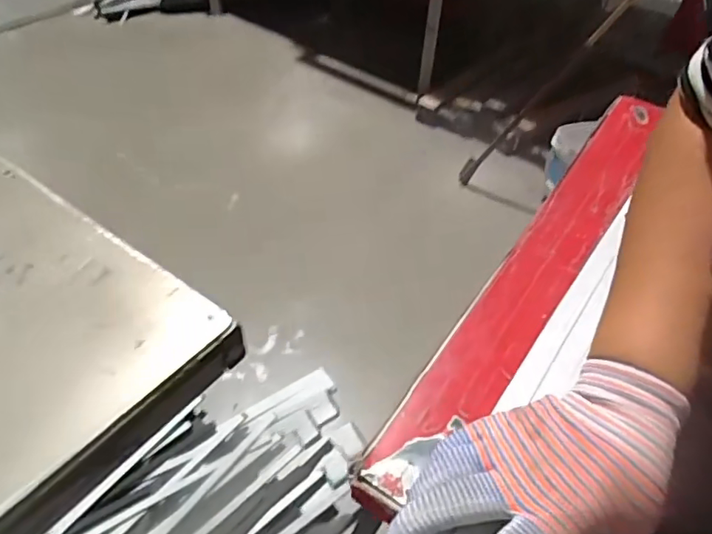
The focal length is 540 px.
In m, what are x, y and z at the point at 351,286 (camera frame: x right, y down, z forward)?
(-0.018, 0.089, 2.397)

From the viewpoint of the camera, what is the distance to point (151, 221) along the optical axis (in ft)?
6.87

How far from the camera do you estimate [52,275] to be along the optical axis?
501 millimetres

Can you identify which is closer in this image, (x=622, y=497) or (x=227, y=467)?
(x=622, y=497)

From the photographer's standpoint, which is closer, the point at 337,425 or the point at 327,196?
the point at 337,425

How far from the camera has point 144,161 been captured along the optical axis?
203.6 centimetres

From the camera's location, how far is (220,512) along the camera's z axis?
1.09 meters

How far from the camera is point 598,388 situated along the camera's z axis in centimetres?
32.3

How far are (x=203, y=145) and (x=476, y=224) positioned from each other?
1.19 metres

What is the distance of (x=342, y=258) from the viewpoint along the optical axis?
240.9 centimetres

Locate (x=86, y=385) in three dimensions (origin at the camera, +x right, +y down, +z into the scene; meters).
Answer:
(-0.215, 0.094, 0.433)

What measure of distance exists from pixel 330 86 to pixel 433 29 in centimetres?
50.8

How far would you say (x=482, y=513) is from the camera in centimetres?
29.0

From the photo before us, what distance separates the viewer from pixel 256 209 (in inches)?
86.62

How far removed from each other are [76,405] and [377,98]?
2.22 meters

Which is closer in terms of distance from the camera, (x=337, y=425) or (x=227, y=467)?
(x=227, y=467)

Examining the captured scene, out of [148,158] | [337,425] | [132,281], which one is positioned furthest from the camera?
[148,158]

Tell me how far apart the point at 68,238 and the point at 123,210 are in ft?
5.32

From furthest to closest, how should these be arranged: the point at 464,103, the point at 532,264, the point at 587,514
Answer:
1. the point at 464,103
2. the point at 532,264
3. the point at 587,514

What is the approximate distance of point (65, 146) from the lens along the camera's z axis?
1.92 m

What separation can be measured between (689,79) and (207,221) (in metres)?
1.96

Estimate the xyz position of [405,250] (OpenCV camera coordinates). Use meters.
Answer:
(0.227, -0.077, 2.441)

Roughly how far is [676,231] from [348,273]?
209.3 centimetres
